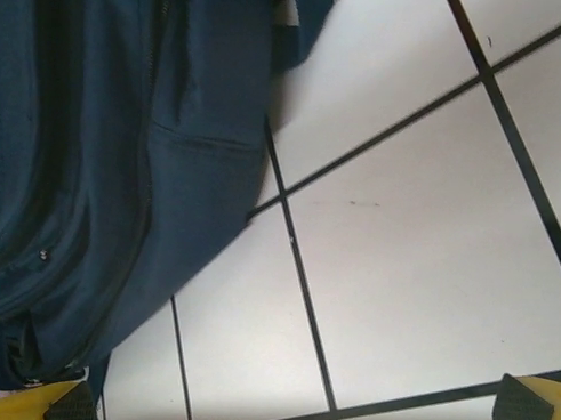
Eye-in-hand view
- range offset the surface at (245,313) behind the surface at (146,45): 3 cm.
- the surface at (117,297) or the surface at (169,106) in front: The surface at (169,106).
- the surface at (109,358)/the surface at (542,184) farther from lens: The surface at (109,358).
